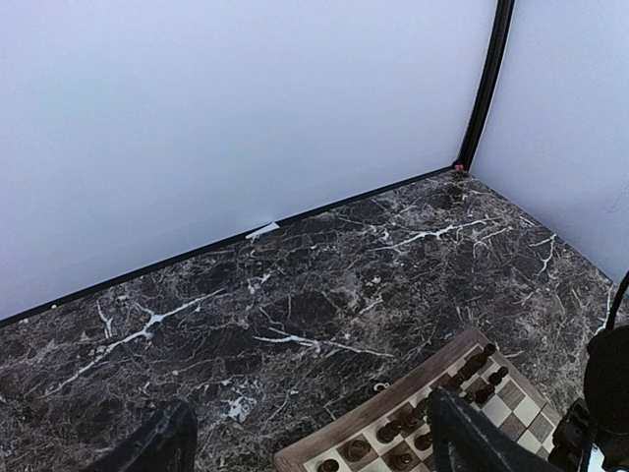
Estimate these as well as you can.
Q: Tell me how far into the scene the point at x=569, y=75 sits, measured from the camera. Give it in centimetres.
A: The depth is 51.4cm.
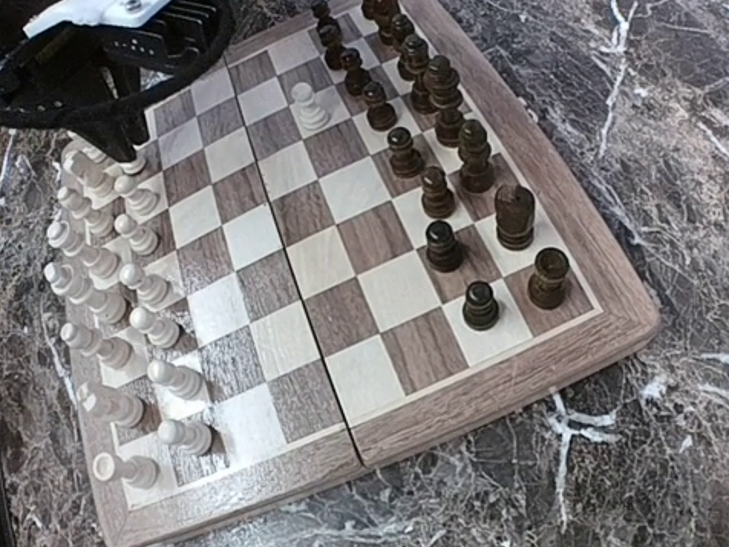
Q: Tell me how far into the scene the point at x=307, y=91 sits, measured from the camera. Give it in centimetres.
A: The depth is 26.9cm.
